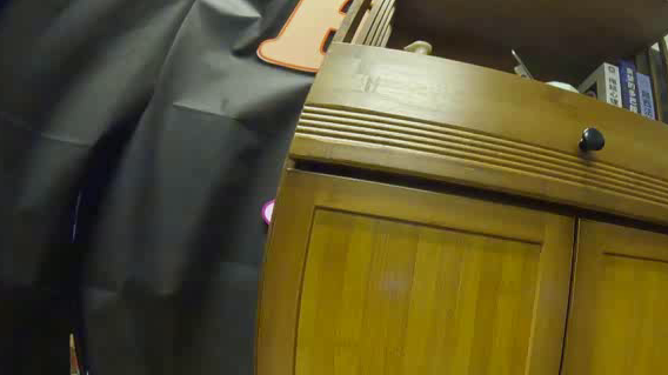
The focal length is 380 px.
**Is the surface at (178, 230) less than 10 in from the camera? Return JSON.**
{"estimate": false}

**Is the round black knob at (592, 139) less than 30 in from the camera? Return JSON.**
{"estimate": true}

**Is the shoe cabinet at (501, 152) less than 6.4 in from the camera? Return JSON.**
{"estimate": false}

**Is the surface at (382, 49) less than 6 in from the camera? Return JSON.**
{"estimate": false}

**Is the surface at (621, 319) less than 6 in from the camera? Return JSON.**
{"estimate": false}

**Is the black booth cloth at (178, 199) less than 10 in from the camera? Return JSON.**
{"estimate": false}

